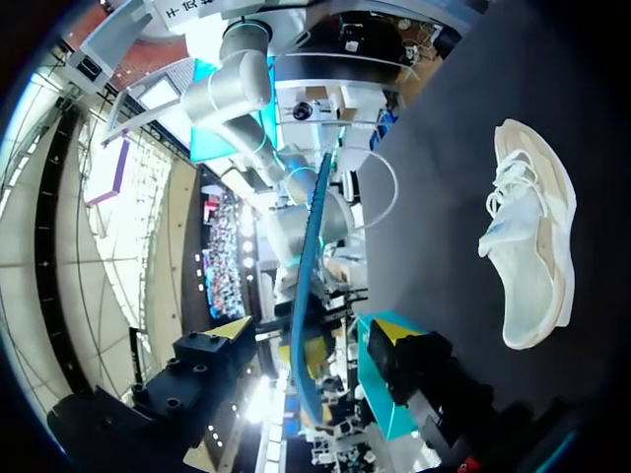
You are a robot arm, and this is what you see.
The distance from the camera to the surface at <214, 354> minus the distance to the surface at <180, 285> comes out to -15.7 ft.
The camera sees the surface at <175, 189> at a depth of 16.0 ft.
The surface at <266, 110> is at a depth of 4.0 ft.
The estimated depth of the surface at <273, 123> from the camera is 4.1 ft.
